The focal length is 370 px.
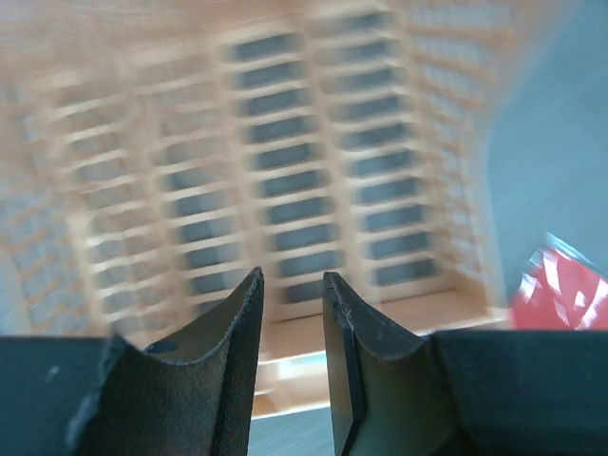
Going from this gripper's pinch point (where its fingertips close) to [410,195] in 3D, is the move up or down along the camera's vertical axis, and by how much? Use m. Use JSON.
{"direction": "up", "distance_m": 0.047}

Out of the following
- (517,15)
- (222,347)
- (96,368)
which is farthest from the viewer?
(517,15)

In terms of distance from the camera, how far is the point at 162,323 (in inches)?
13.20

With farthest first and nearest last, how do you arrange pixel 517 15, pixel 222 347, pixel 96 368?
1. pixel 517 15
2. pixel 222 347
3. pixel 96 368

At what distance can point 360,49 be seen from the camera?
0.308m

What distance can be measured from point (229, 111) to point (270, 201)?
0.085 metres

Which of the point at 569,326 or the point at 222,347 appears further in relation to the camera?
the point at 569,326

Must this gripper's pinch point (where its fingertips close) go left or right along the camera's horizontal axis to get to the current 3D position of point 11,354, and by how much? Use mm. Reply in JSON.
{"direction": "left", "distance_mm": 22}

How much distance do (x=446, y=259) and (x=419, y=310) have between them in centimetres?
5.1

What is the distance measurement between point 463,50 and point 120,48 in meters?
0.289

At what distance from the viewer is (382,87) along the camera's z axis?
0.309 metres

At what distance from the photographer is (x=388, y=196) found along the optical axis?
1.032 ft

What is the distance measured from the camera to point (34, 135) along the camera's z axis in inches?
12.74

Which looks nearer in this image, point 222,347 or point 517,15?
point 222,347

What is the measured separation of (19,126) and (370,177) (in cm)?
30.6

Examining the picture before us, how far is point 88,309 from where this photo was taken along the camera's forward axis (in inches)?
13.19

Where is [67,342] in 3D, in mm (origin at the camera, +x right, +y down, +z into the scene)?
(-22, 10, 34)

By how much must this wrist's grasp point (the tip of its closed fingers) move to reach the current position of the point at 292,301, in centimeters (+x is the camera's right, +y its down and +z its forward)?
(-0.8, 4.4, 17.5)

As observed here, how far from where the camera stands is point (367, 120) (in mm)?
311

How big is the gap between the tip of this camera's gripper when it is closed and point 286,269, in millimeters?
175

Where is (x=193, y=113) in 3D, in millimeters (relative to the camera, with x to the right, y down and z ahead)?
(-96, -100, 319)

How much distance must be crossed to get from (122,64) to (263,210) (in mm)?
176

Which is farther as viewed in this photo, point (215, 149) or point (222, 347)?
point (215, 149)

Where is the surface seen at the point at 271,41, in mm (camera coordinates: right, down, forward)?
(-28, -159, 312)

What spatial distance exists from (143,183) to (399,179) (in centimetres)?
22.0

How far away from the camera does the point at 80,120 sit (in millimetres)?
324

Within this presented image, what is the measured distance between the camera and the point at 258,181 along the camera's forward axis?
0.320 meters
